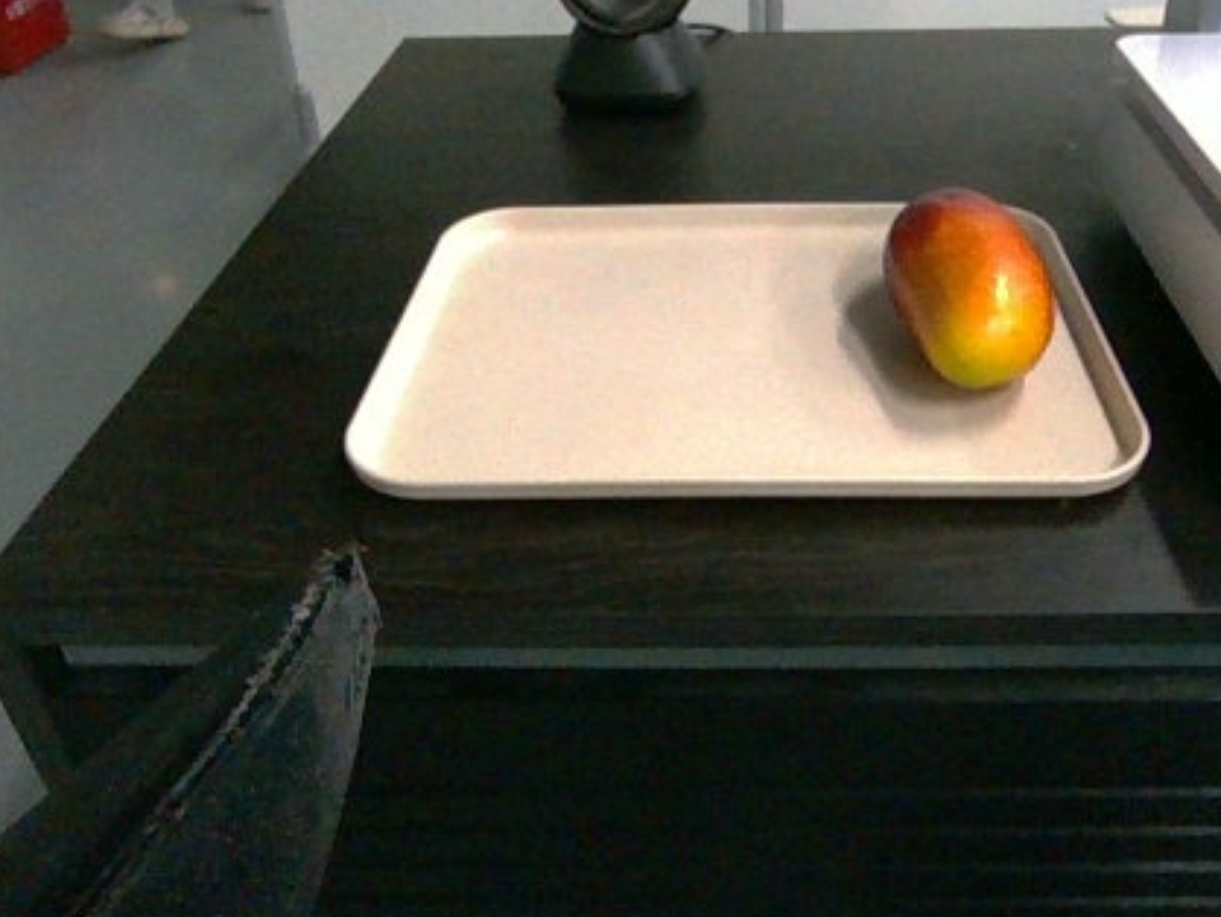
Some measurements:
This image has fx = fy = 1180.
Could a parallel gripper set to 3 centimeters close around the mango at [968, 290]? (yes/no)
No

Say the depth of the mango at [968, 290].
45.7 centimeters

